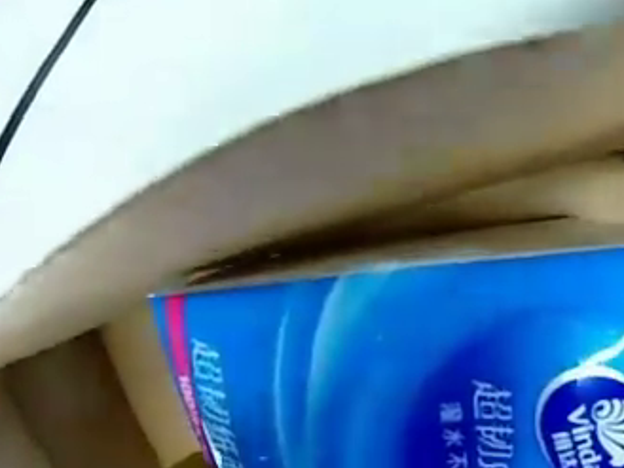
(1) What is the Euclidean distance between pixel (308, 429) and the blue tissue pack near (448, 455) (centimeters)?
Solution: 2.4 cm.
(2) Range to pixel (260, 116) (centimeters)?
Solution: 12.2 cm.
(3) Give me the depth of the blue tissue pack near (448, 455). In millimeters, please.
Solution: 56 mm.
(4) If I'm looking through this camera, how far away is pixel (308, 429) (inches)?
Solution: 2.5 in.
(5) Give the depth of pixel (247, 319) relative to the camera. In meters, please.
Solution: 0.066 m.
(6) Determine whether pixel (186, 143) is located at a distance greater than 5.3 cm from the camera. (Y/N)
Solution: Y.
